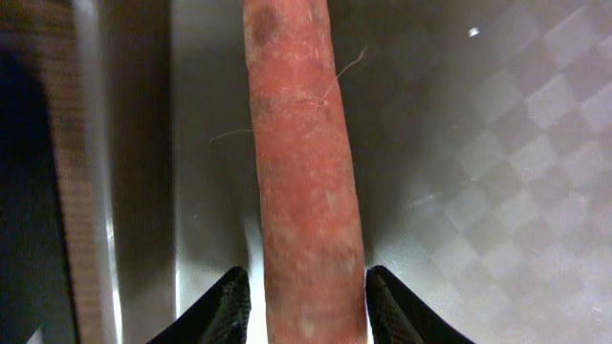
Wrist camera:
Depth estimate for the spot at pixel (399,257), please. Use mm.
103 mm

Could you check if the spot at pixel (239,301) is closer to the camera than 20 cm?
yes

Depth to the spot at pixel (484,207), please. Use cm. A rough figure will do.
10 cm

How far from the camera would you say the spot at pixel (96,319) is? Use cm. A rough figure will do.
10 cm

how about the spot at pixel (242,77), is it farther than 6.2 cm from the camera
yes

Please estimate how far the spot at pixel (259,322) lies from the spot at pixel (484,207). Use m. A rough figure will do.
0.08 m

